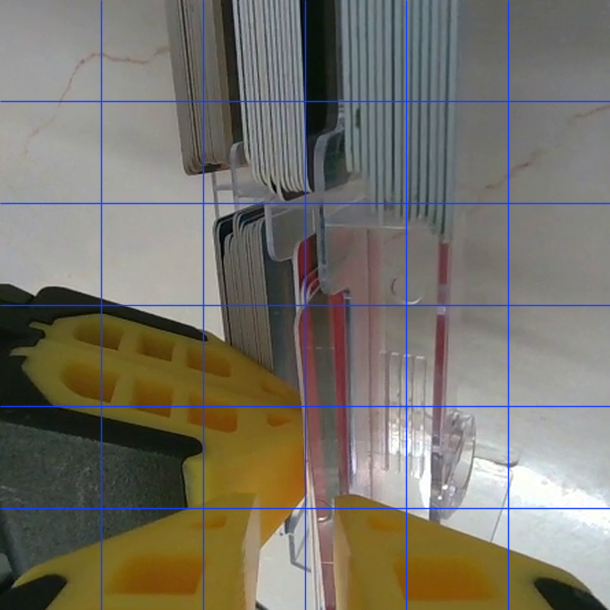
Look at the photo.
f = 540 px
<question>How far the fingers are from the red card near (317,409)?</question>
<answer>Roughly 2.2 centimetres.</answer>
